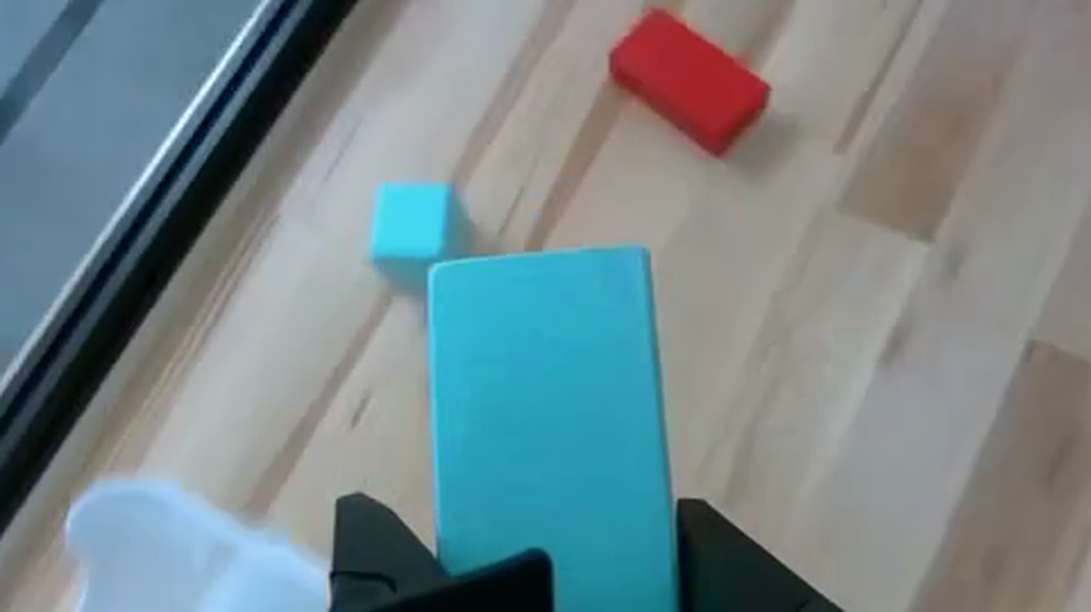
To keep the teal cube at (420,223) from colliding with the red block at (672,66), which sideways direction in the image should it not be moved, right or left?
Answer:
right
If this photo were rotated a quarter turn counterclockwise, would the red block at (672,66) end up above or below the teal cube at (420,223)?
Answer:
above
